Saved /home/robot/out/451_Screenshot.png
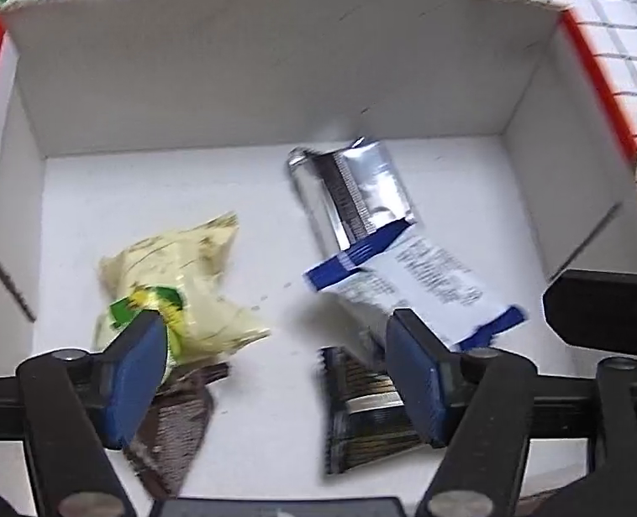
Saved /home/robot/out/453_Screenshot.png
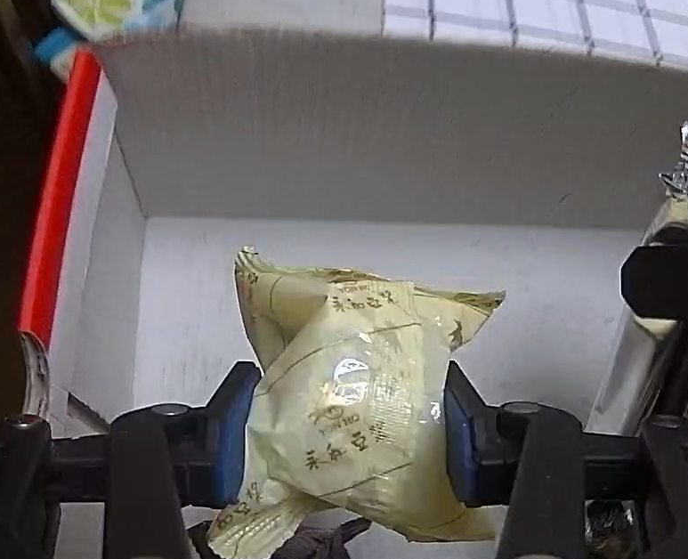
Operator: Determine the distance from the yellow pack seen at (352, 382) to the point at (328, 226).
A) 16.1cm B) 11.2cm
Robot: A
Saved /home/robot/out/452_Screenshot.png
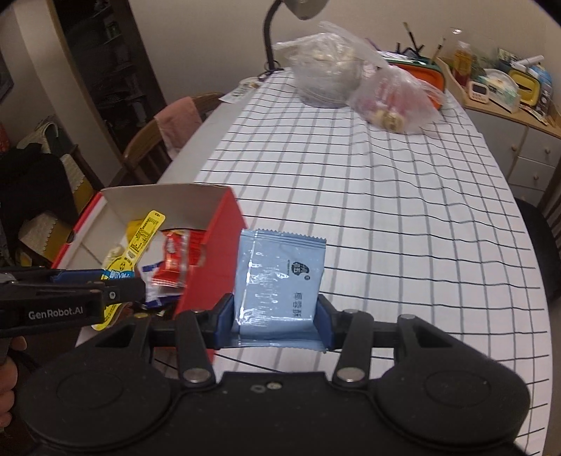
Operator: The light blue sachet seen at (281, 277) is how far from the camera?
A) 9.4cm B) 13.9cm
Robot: B
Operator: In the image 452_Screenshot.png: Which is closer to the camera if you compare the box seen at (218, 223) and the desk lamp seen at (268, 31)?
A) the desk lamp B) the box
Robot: B
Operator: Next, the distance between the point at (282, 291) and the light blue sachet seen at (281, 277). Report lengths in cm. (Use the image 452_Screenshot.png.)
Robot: 0.8cm
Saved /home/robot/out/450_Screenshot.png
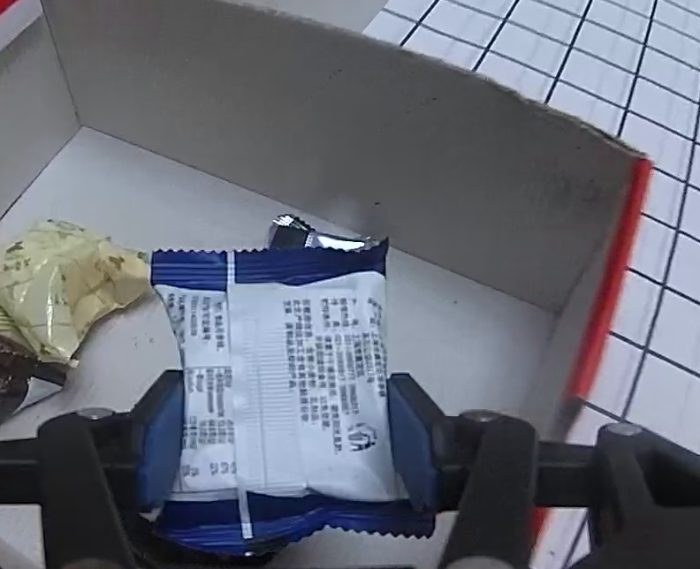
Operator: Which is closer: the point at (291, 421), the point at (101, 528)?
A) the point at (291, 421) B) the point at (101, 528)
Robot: B
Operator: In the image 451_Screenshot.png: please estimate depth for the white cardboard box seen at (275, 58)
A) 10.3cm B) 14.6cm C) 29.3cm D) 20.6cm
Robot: C
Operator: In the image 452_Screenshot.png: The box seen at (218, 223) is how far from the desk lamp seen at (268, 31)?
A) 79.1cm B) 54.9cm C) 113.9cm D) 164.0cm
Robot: A
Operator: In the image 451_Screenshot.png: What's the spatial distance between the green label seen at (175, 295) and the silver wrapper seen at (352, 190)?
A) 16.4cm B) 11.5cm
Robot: B
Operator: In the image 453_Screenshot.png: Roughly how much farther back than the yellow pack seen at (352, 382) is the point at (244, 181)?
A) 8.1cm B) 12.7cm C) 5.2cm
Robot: B
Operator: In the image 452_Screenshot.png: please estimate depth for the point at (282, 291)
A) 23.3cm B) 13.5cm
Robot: B
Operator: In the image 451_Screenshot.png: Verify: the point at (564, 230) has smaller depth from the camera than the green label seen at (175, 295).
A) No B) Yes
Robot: A
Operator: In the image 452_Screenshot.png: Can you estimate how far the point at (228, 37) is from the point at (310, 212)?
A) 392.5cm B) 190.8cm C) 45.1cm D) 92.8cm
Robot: D
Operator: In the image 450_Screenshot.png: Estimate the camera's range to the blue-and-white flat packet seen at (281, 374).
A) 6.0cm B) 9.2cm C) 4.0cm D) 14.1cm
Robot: D
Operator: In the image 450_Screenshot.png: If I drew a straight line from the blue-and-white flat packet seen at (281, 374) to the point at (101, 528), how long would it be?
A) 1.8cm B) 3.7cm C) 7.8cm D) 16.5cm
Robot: C
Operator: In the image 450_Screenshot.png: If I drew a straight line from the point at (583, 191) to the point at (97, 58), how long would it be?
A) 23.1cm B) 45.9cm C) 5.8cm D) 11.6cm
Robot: A
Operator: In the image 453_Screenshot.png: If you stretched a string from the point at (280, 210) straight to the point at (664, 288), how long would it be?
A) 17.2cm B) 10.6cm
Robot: A
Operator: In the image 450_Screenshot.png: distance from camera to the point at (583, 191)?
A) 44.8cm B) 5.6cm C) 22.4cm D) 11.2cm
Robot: C
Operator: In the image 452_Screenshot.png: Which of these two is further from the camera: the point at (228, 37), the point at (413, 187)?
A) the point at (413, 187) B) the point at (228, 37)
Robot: B
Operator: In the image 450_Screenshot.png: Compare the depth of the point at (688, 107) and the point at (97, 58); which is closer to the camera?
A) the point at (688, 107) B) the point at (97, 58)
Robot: B
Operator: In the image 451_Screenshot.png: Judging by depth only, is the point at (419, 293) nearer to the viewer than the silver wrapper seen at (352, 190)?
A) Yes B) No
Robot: A
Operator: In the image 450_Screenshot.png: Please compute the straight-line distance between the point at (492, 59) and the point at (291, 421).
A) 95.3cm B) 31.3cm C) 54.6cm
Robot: B
